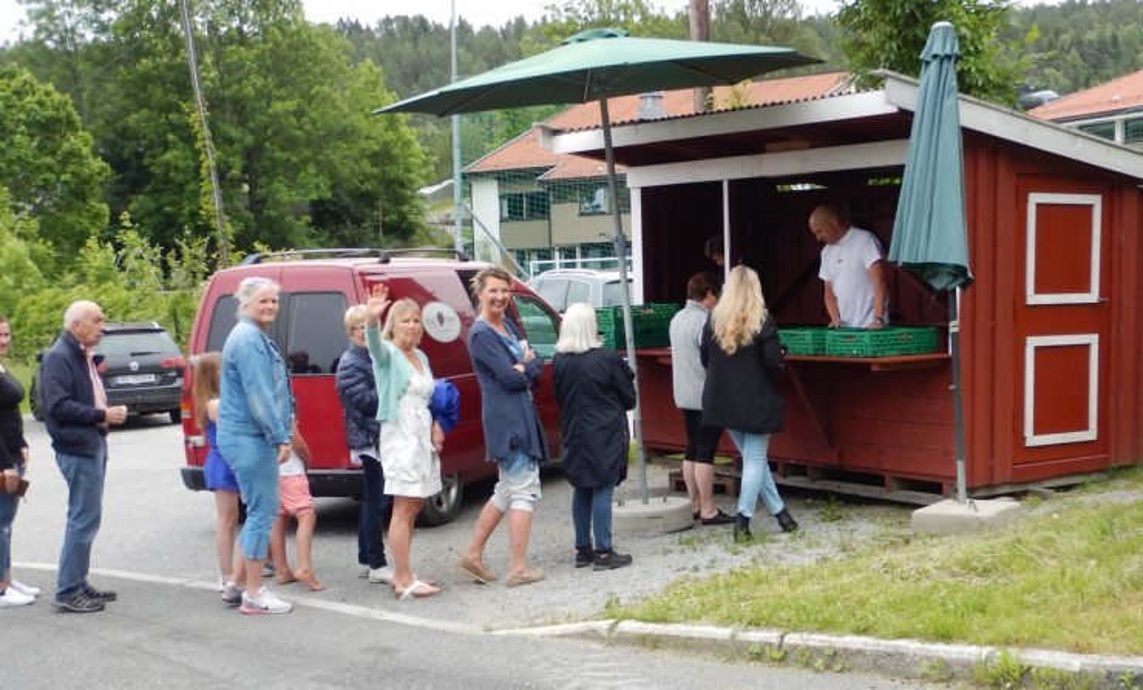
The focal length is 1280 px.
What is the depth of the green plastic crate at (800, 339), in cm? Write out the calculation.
Opposite edges: (778, 332), (826, 332)
Physical span ≈ 34.1 cm
Span in the image = 826 - 778 = 48 px
Depth = focal length × physical span / span in the image = 1280 × 34.1 / 48 = 909.3 cm
